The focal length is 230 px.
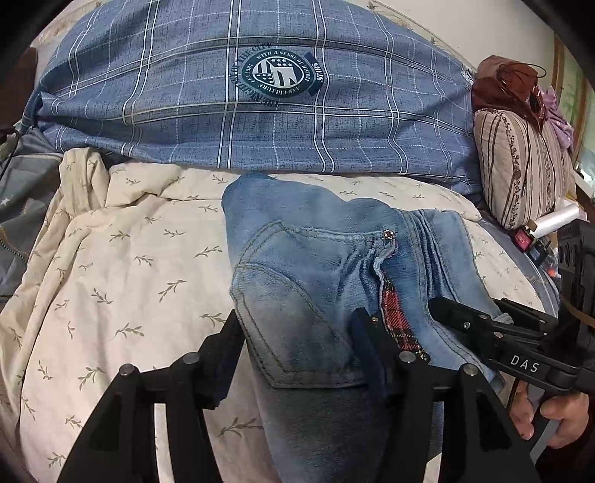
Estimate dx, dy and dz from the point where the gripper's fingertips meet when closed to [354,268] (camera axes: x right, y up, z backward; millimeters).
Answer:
(36, 27, -6)

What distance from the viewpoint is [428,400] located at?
51 millimetres

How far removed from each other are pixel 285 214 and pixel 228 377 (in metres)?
0.108

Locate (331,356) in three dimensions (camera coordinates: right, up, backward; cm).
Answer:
(1.6, -4.5, -9.4)

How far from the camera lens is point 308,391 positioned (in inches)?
3.32

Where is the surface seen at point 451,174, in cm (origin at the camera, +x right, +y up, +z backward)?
(37.2, 19.5, -43.2)

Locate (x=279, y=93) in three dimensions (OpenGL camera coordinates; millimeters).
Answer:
(-27, 261, -298)

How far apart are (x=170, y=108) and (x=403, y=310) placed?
0.369m

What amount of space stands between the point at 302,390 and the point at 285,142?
0.356m

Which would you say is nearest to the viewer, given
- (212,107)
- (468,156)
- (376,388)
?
(376,388)

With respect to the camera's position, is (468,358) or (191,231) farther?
(191,231)

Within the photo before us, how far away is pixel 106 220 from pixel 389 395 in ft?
1.059

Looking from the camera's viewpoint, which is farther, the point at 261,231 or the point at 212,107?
the point at 212,107

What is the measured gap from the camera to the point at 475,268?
0.535ft

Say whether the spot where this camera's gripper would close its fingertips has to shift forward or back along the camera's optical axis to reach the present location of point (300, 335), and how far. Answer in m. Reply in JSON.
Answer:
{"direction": "back", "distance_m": 0.032}

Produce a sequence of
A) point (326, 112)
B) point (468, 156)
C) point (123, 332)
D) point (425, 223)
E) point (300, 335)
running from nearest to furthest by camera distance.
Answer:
point (300, 335) < point (123, 332) < point (425, 223) < point (326, 112) < point (468, 156)

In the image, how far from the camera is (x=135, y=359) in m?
0.118

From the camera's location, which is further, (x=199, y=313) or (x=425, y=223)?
(x=425, y=223)

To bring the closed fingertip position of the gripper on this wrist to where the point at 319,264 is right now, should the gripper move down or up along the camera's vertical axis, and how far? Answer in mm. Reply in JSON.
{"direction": "up", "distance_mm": 30}

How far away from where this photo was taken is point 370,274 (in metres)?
0.135

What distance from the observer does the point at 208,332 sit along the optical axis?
14.8 centimetres

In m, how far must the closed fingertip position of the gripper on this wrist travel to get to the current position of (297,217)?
0.065

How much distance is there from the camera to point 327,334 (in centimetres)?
10.1

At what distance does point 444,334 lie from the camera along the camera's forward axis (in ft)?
0.417

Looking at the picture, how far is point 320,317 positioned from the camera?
10.7 cm

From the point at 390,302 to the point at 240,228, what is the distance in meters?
0.105

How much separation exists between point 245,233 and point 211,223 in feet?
0.381
